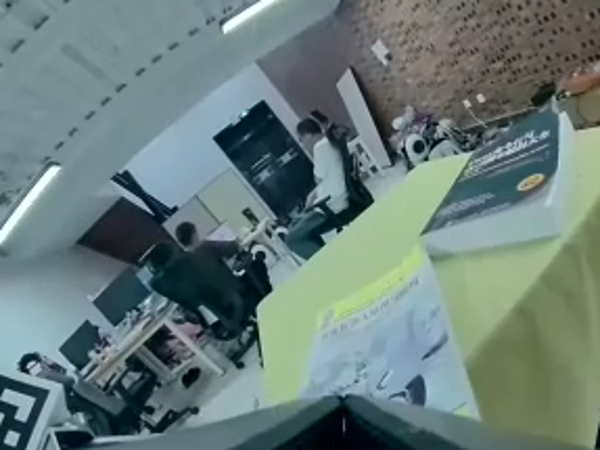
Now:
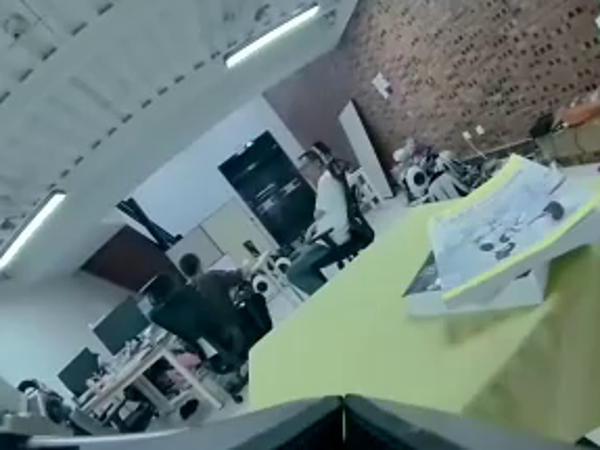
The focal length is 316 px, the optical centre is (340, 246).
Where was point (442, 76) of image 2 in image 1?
[443, 43]
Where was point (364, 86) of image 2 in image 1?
[363, 53]
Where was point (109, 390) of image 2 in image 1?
[111, 361]
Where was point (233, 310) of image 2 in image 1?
[232, 278]
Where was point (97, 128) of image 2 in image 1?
[90, 98]
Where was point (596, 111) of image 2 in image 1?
[599, 81]
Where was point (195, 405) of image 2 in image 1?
[197, 373]
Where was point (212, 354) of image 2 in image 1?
[213, 321]
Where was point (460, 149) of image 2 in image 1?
[461, 118]
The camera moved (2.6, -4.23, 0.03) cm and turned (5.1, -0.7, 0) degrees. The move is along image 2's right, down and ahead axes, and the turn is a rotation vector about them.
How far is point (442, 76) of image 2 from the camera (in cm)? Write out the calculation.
Match in image 1: (443, 43)
Lens distortion: too large to triangulate
Estimated depth ≈ 310.7 cm
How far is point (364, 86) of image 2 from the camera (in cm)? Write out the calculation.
Match in image 1: (363, 53)
Lens distortion: too large to triangulate
Estimated depth ≈ 450.9 cm
